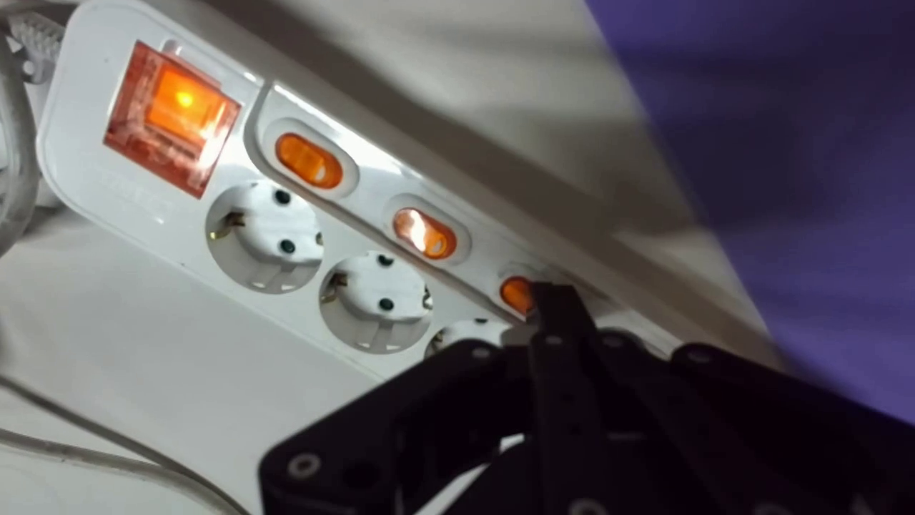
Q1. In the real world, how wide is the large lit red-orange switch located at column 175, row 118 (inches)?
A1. 1.3 inches

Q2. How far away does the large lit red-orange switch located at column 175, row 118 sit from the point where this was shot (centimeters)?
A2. 15.8 centimeters

